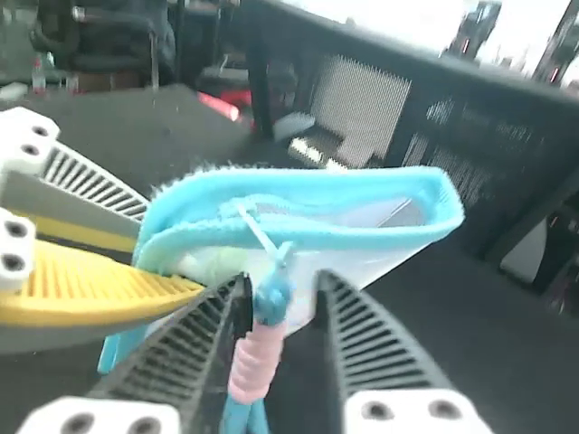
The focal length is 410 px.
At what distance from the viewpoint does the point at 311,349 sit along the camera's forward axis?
0.322 meters

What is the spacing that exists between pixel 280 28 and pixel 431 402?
1.695 feet

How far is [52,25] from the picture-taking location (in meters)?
1.520

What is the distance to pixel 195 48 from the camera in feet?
6.023

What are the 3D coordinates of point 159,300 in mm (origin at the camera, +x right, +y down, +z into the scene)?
(-41, 29, 135)

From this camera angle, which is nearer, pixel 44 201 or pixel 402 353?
pixel 402 353

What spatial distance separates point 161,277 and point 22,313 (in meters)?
0.048

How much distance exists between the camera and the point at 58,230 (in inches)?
6.22

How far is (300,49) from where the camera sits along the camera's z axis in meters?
0.522

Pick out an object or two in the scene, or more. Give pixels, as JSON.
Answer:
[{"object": "mesh", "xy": [204, 262]}]

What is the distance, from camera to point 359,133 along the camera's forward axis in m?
0.548

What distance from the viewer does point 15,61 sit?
173.1cm

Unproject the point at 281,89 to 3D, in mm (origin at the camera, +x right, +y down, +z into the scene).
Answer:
(-3, -176, 592)

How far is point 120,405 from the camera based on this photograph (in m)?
0.074

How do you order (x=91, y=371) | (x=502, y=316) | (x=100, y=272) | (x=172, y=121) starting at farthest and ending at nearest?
(x=172, y=121) > (x=502, y=316) > (x=91, y=371) > (x=100, y=272)

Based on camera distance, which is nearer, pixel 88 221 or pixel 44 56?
pixel 88 221

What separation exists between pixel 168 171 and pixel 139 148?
0.061 meters

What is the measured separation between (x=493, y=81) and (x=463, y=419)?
0.412 m
